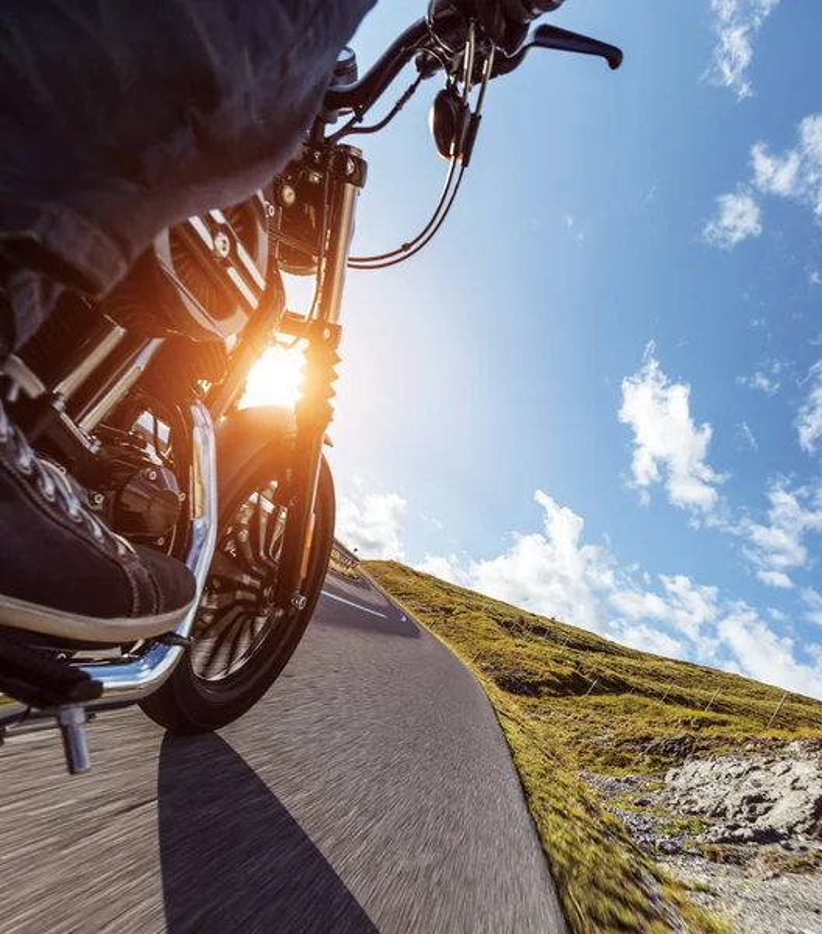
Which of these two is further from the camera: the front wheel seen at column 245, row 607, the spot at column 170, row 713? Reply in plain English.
I'd go with the front wheel seen at column 245, row 607.

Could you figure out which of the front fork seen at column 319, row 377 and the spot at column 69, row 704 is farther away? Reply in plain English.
The front fork seen at column 319, row 377 lies farther out.

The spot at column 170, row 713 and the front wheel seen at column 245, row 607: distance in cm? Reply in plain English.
20.0 cm

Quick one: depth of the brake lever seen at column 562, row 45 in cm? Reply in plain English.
Maybe 83.9 cm.

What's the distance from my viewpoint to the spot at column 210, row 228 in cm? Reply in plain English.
60.3 cm or so.

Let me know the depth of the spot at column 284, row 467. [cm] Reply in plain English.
94.9 cm from the camera.

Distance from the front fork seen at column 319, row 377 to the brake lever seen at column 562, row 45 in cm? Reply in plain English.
roughly 56.8 cm

